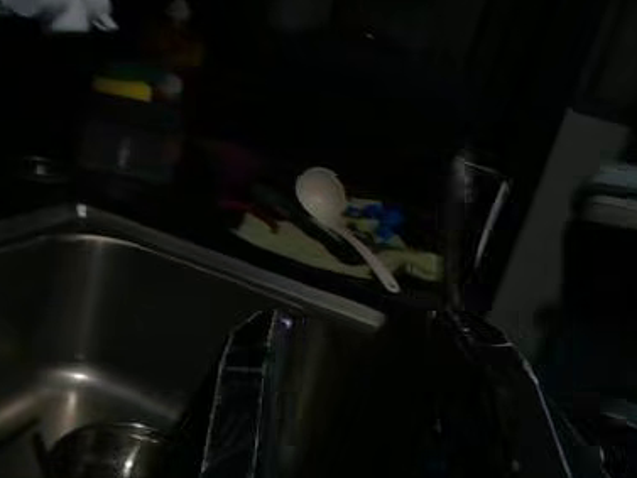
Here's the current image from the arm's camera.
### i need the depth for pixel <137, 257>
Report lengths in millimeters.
Around 738 millimeters

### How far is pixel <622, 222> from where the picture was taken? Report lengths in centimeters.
Around 18.3 centimeters

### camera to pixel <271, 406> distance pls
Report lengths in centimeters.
Around 8.1 centimeters

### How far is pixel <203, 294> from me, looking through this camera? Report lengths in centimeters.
Around 73.5 centimeters

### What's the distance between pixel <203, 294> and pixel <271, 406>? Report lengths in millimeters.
Around 666 millimeters

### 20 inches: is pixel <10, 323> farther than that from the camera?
Yes

